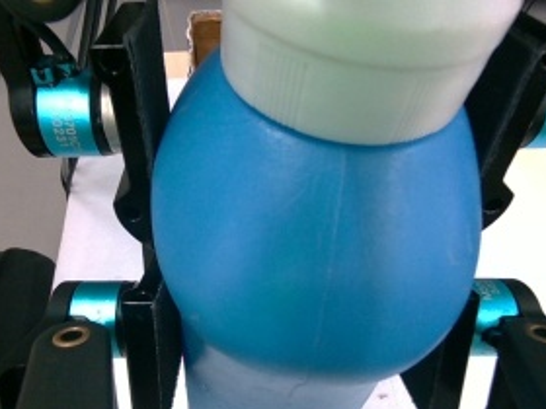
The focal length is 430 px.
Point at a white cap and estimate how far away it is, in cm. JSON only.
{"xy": [357, 71], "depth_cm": 4.0}
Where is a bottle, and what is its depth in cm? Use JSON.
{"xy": [316, 178], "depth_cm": 4.9}
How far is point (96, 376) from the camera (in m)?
0.05
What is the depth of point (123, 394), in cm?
34.7
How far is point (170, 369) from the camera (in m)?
0.09
